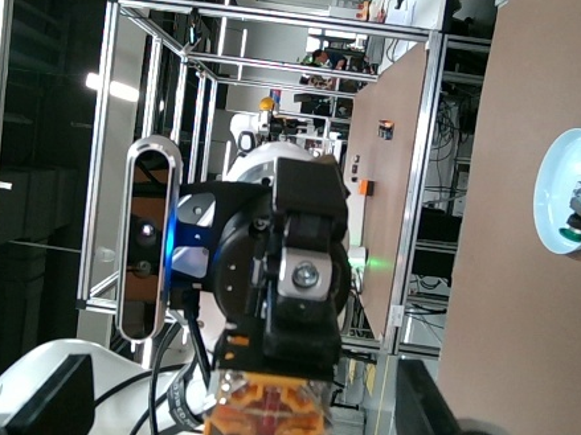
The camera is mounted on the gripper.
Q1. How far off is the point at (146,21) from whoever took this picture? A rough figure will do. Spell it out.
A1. two thousand one hundred eighty-three millimetres

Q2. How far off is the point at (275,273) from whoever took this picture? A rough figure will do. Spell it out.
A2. one hundred seventy-six millimetres

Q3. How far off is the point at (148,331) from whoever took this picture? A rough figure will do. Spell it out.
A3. three hundred thirty-two millimetres

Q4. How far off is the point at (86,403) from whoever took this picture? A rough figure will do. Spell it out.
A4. one hundred forty-eight millimetres

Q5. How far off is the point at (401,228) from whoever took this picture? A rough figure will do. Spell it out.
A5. one thousand nine hundred thirty-two millimetres

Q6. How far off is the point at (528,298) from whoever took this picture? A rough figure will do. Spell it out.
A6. eight hundred seventy millimetres

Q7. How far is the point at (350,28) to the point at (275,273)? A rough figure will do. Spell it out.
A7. one thousand eight hundred twenty-three millimetres

